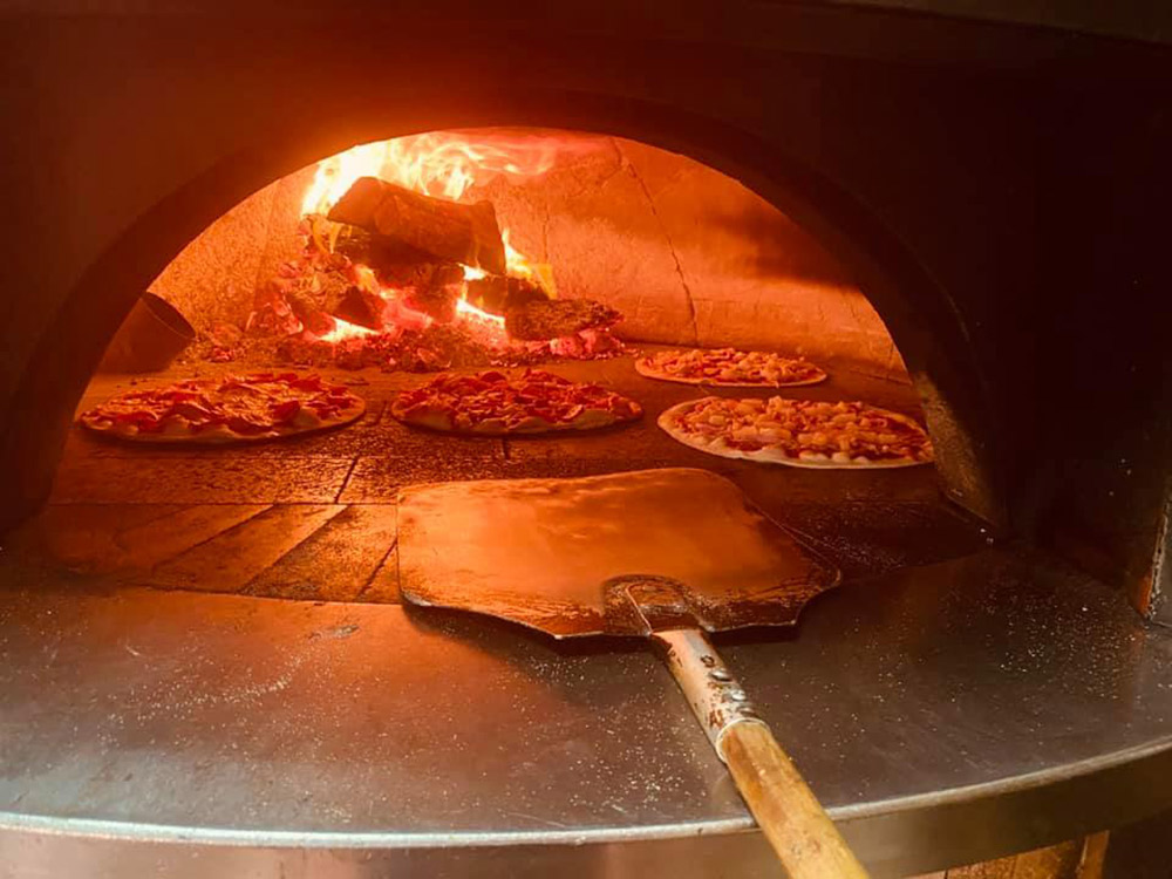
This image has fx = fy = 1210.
- Which of these is closer to the viewer: the pizza at pixel (226,410) or the burning log at pixel (424,224)?
= pizza
- How far back from the lens is the spot at (975,124), in metres? Number only.
= 1.019
- I'd like the distance from the camera to the spot at (1077,322). Give it in metres. Number only.
= 1.016
- Could you tell me how far apart the pizza at pixel (226,410) and the burning log at pixel (424,224) really are, in metres? Number only.
= 0.486
